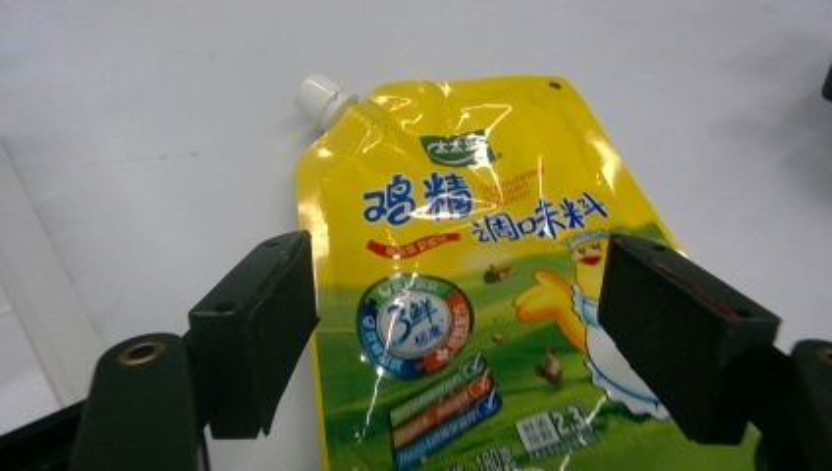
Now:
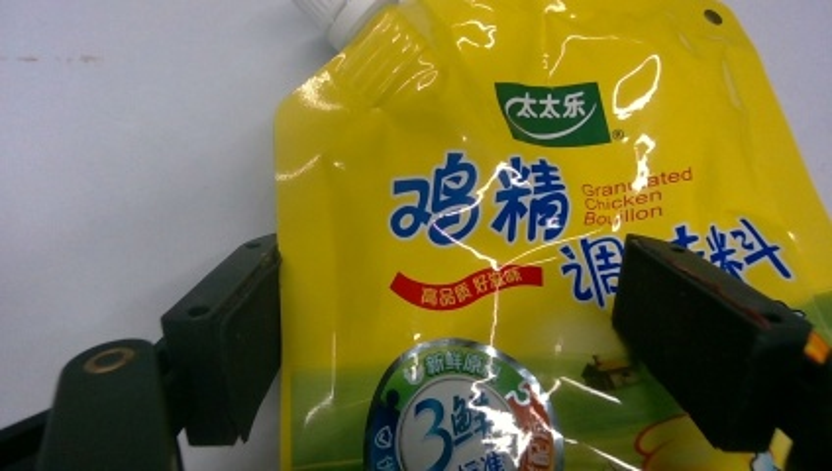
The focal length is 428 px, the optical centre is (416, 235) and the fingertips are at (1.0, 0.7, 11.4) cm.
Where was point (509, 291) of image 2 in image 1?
[440, 246]
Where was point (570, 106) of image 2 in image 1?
[468, 145]
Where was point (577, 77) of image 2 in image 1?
[471, 128]
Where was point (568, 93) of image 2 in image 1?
[465, 137]
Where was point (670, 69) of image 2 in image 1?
[527, 117]
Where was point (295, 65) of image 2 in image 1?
[301, 144]
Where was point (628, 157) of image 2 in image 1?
[507, 167]
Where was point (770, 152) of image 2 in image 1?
[598, 154]
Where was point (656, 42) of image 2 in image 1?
[517, 103]
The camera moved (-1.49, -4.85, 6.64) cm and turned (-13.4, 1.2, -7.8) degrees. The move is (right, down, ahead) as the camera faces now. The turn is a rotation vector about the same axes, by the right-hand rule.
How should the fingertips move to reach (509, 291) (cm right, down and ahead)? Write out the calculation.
Match in image 1: (440, 246)
Lens distortion: small
Corrected for the turn = (440, 246) rotated by (13.4, -1.2, 7.8) degrees = (437, 148)
Disparity in y = 148 - 291 = -143 px
Pixels from centre = 148 - 235 = -87 px
Depth = (focal length * move down - pixels from centre * move ahead) / disparity = (428 * (-4.85) - (-87) * 6.64) / (-143) = (-2075.8 - (-577.68)) / (-143) = -1498.12 / (-143) = 10.5 cm
Right of the camera = (x - centre x) * depth / focal length = (509 - 416) * 10.5 / 428 = 2.3 cm
Down from the camera = (y - centre y) * depth / focal length = (291 - 235) * 10.5 / 428 = 1.4 cm
Offset = (right, down, depth) - fingertips = (2.3, 1.4, 10.5) - (1.0, 0.7, 11.4) = (1.3, 0.7, -0.9) cm
Is that point where the fingertips would close? yes
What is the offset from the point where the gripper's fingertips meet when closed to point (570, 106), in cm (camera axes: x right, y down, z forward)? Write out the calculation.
Match in image 1: (468, 145)
Lens distortion: small
Corrected for the turn = (468, 145) rotated by (13.4, -1.2, 7.8) degrees = (482, 42)
Disparity in x = 482 - 570 = -88 px
Pixels from centre = 482 - 416 = 66 px
Depth = (focal length * move right - pixels from centre * move ahead) / disparity = (428 * (-1.49) - 66 * 6.64) / (-88) = (-637.72 - 438.24) / (-88) = -1075.96 / (-88) = 12.2 cm
Right of the camera = (x - centre x) * depth / focal length = (570 - 416) * 12.2 / 428 = 4.4 cm
Down from the camera = (y - centre y) * depth / focal length = (106 - 235) * 12.2 / 428 = -3.7 cm
Offset = (right, down, depth) - fingertips = (4.4, -3.7, 12.2) - (1.0, 0.7, 11.4) = (3.4, -4.4, 0.8) cm
Is that point where the fingertips would close? no
